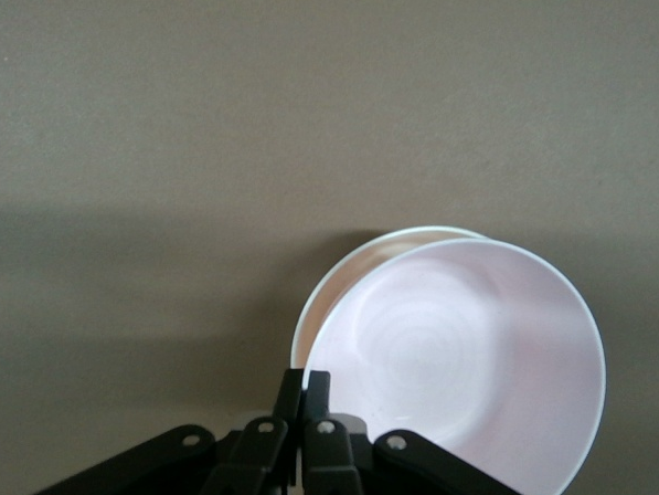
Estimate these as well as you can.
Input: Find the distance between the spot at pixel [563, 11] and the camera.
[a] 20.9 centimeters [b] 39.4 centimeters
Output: [a] 20.9 centimeters
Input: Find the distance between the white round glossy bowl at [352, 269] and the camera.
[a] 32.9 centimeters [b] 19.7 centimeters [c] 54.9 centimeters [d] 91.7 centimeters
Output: [b] 19.7 centimeters
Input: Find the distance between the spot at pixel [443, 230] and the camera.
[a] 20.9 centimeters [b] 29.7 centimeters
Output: [a] 20.9 centimeters
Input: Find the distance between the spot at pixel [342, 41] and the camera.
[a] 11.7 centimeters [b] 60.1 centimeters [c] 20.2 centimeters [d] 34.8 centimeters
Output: [c] 20.2 centimeters
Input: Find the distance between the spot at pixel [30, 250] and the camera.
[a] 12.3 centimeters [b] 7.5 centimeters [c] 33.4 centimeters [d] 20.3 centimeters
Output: [d] 20.3 centimeters
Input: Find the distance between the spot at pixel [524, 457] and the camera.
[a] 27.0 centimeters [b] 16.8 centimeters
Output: [b] 16.8 centimeters
